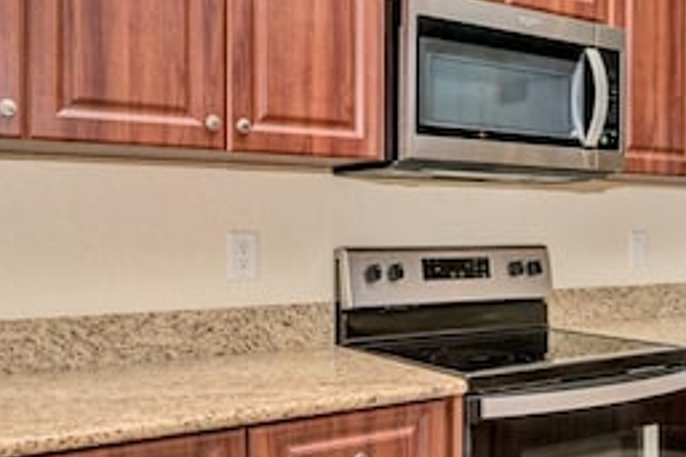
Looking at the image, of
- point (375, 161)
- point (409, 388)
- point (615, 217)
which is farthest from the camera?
point (615, 217)

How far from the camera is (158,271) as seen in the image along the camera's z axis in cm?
220

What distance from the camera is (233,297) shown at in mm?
2288

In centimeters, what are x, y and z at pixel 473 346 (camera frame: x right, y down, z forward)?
(36, 32, 237)

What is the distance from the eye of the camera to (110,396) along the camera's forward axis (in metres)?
1.73

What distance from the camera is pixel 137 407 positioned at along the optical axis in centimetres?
162

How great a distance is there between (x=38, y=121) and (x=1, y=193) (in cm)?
36

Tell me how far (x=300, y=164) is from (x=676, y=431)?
1191mm

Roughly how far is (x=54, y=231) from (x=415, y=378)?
90cm

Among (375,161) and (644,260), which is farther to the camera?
(644,260)

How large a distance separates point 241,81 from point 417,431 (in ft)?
2.77

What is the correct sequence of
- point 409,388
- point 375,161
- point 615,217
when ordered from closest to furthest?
point 409,388
point 375,161
point 615,217

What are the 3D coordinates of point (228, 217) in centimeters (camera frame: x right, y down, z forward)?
(-29, -3, 229)

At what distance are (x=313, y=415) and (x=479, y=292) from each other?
3.42 ft

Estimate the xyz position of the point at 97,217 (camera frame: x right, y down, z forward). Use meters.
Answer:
(-0.57, -0.02, 2.13)

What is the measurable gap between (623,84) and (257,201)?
3.56 feet

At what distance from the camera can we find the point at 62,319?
208 centimetres

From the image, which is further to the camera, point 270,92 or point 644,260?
point 644,260

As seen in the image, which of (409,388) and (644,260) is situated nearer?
(409,388)

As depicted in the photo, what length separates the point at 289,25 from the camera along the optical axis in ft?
6.62

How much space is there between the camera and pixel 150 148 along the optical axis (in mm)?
1901

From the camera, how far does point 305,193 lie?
94.0 inches

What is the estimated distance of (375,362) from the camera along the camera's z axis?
2107 mm
